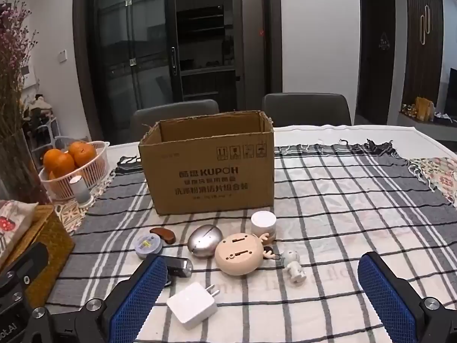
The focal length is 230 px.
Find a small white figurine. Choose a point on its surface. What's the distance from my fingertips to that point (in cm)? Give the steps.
Where the fingertips would meet: at (263, 251), depth ≈ 12.9 cm
Small white figurine: at (292, 266), depth ≈ 30.7 cm
Ahead = object depth - fingertip depth = 30.7 - 12.9 = 17.8 cm
Right of the fingertips ≈ 4.1 cm
Down from the fingertips ≈ 7.2 cm
Total distance = √(ahead² + right² + down²) = √(17.8² + 4.1² + 7.2²) = 19.6 cm
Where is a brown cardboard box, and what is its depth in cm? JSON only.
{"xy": [208, 163], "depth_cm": 37.8}
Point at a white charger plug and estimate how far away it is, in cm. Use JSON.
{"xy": [193, 303], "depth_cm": 25.5}
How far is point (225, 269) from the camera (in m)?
0.304
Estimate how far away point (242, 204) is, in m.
0.435
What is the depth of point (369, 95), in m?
3.191
